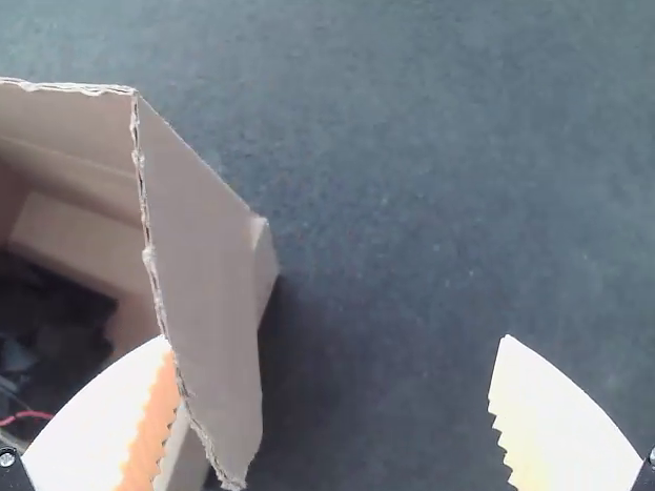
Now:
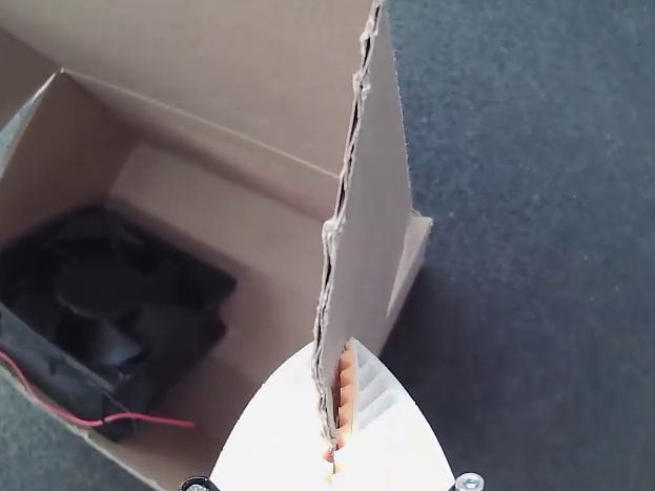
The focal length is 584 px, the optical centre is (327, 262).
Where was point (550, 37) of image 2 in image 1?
[394, 57]
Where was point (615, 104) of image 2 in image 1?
[459, 109]
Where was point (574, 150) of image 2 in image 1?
[418, 155]
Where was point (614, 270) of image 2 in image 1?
[466, 257]
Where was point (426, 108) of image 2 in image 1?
[279, 134]
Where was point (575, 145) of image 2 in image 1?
[419, 151]
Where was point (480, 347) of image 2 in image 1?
[343, 337]
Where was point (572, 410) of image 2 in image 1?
[441, 388]
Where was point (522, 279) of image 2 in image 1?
[375, 273]
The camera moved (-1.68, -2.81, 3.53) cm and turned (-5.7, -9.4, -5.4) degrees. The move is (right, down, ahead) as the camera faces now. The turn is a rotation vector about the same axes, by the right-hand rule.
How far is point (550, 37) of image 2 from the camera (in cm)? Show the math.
Same point in image 1: (394, 57)
Lens distortion: too large to triangulate
Depth ≈ 29.2 cm
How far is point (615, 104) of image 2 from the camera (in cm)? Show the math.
Same point in image 1: (459, 109)
Lens distortion: too large to triangulate
Depth ≈ 28.0 cm
